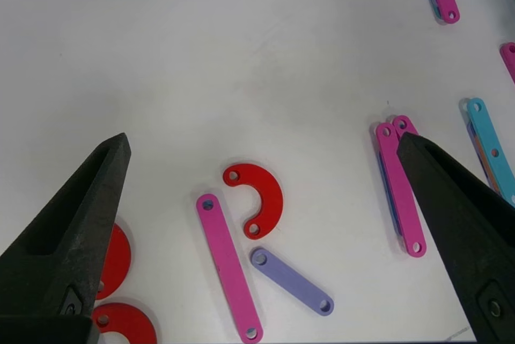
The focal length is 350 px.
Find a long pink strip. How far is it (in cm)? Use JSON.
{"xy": [387, 137], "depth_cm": 33.3}
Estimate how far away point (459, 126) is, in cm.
36.0
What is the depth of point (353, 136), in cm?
33.9
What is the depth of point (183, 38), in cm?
32.8
